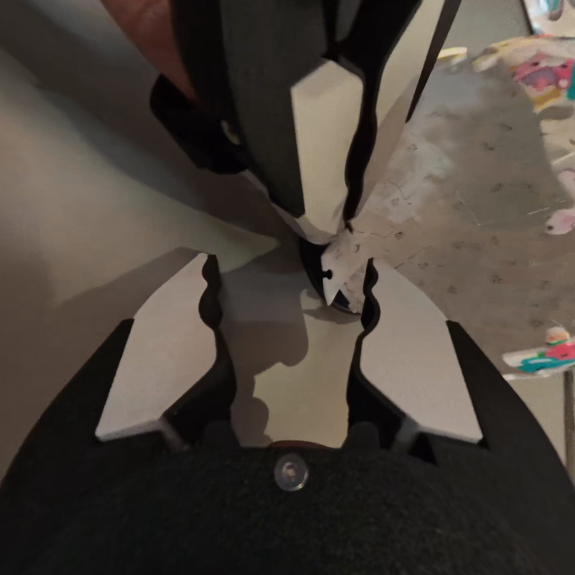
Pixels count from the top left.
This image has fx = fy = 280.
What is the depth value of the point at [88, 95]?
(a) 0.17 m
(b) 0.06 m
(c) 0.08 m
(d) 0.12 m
(d) 0.12 m
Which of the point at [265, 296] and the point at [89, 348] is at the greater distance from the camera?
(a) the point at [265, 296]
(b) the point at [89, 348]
(a) the point at [265, 296]
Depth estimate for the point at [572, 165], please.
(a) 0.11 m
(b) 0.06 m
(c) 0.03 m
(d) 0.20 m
(b) 0.06 m
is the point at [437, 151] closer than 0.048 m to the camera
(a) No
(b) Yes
(a) No
